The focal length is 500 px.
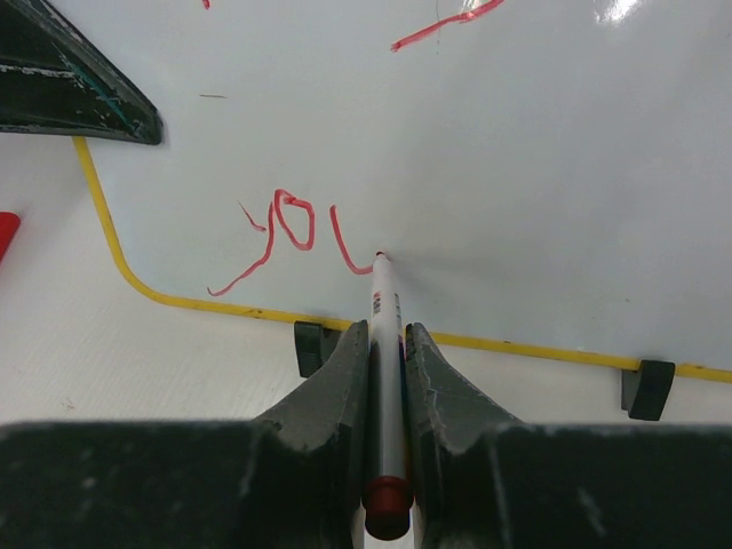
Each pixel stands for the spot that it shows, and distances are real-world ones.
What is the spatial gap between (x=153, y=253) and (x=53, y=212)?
4.82 inches

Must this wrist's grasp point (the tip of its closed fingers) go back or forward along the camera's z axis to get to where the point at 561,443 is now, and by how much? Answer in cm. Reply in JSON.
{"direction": "back", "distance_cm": 11.7}

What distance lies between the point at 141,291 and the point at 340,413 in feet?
0.720

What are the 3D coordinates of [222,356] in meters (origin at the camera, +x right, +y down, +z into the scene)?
(-0.077, 0.044, 0.271)

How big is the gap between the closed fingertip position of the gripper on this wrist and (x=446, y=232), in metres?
0.074

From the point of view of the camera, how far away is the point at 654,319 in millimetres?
204

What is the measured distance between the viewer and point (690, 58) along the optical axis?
0.153 m

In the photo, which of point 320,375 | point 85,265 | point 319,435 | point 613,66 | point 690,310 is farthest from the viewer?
point 85,265

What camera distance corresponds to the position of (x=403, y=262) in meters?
0.221

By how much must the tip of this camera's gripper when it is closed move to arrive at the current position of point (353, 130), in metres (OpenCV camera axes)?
(-0.012, -0.074, 0.046)

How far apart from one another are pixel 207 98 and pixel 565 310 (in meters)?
0.175

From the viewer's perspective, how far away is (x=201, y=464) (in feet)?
0.108

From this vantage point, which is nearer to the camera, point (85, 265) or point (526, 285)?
point (526, 285)

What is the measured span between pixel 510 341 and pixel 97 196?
0.682 feet

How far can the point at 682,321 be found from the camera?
0.201 m

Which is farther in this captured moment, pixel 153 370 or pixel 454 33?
pixel 153 370

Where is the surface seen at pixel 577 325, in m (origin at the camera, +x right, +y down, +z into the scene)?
(0.094, 0.023, 0.214)

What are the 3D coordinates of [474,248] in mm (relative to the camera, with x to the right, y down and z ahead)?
(46, -11, 209)

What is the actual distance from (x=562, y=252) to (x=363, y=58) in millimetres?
109

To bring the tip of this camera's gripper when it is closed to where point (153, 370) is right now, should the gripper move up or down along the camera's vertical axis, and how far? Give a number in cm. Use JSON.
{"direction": "down", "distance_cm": 3.4}

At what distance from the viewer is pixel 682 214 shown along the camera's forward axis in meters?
0.179

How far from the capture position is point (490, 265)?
0.692 feet

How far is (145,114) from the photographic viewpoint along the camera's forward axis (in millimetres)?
209

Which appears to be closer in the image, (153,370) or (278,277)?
(278,277)

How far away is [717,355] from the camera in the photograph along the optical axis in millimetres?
205

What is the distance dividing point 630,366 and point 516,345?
0.170 feet

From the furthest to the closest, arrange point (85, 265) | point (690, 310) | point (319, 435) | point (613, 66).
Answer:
point (85, 265), point (690, 310), point (613, 66), point (319, 435)
